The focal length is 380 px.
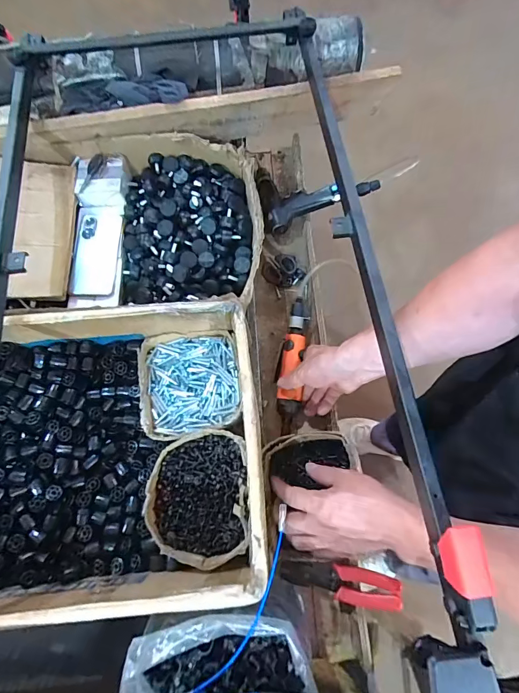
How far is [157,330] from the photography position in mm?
578

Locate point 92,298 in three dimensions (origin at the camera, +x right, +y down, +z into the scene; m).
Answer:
(-0.280, -0.083, 0.624)

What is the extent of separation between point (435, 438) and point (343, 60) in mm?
745

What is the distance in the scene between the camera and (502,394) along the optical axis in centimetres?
59.5

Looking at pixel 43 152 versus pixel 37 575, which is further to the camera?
pixel 43 152

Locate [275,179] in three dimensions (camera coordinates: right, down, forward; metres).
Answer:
(0.034, -0.382, 0.856)

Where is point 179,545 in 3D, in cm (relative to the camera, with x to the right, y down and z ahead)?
(-11.0, 26.6, 52.8)

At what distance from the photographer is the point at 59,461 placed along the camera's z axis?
21.90 inches

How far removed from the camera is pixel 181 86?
64.4 centimetres

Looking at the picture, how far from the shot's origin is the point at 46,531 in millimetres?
528

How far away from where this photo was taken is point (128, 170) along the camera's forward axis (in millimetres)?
692

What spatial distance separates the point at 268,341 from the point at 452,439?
0.374m

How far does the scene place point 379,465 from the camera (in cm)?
127.2

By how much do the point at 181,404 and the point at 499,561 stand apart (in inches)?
16.51

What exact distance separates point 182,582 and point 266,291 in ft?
1.636

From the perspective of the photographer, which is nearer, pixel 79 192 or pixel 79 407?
pixel 79 407

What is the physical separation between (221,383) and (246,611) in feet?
0.939

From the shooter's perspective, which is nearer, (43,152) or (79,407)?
(79,407)

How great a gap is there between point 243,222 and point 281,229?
0.170m

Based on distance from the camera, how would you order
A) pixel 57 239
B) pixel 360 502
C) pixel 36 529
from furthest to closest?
pixel 57 239, pixel 36 529, pixel 360 502

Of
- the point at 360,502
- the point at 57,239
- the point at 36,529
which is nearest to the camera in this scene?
the point at 360,502

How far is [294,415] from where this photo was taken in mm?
657

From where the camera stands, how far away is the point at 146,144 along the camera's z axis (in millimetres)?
675
